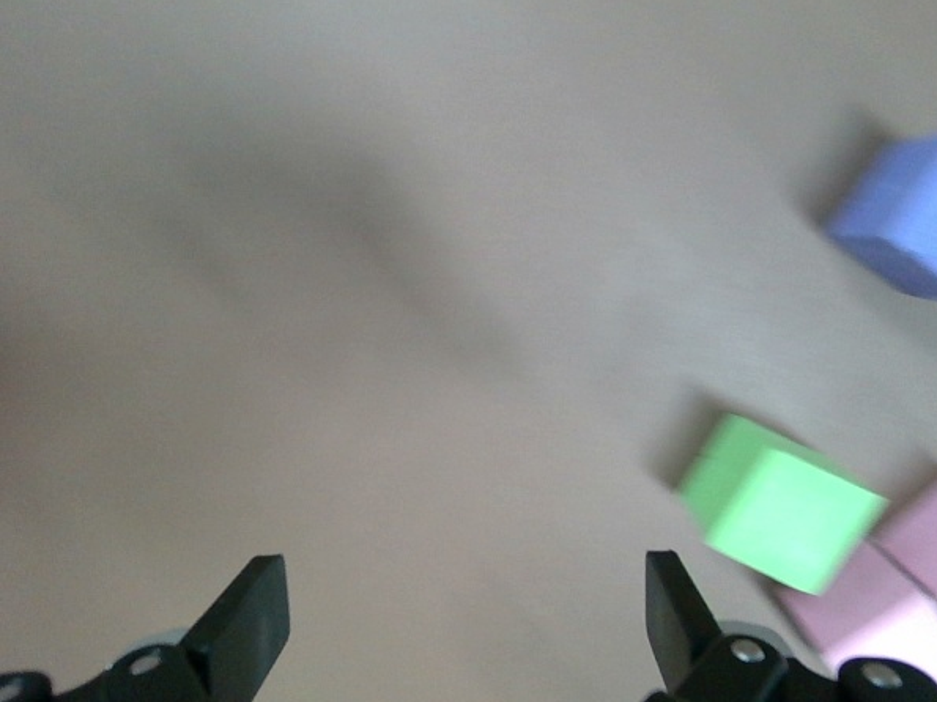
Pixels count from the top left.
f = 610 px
Operator: From the gripper's fingertips, is the loose purple block at column 931, row 219 farther than 460 mm away in a straight line? Answer yes or no.
Robot: No.
Operator: Image-frame direction for moving the green block at column 778, row 504 into line with the gripper: left or right?
Robot: Left.
Operator: I need the image direction: is the loose purple block at column 931, row 219 up or down from the green block at column 778, row 504 in this shot?
Robot: Up.
